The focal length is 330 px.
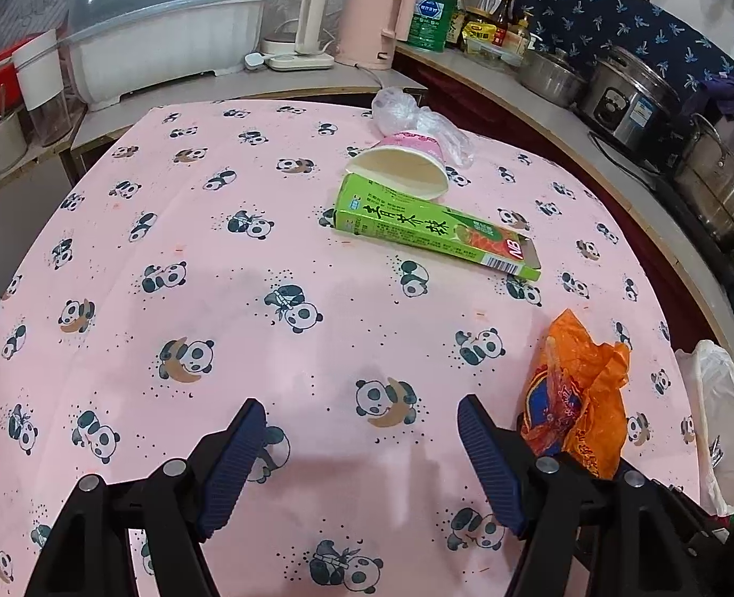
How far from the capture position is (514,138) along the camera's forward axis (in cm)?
54.3

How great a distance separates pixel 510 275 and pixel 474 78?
55.8cm

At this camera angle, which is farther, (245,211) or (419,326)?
(245,211)

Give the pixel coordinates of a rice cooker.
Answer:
[630,99]

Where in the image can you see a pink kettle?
(380, 17)

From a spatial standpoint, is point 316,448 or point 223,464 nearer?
point 223,464

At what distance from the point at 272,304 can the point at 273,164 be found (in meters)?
0.16

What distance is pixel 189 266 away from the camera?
201 mm

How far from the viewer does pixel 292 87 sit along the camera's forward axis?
47.7 cm

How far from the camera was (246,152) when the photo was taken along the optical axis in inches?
11.47

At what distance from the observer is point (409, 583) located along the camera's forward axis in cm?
11.4

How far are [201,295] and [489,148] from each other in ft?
1.28

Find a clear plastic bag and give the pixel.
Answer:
(412, 118)

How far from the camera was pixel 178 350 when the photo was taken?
0.17m

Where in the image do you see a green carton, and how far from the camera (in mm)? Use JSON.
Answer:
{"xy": [433, 230], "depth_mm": 228}

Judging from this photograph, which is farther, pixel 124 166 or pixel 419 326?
pixel 124 166

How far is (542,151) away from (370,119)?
0.34 meters

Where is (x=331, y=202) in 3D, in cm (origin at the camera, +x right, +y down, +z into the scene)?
(-2.9, -7.9, 26.1)

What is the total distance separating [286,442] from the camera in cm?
15.0

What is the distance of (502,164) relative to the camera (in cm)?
36.6

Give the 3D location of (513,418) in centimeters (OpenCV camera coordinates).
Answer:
(9.1, 7.3, 17.8)

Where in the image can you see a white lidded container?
[162, 36]

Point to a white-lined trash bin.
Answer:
(720, 424)
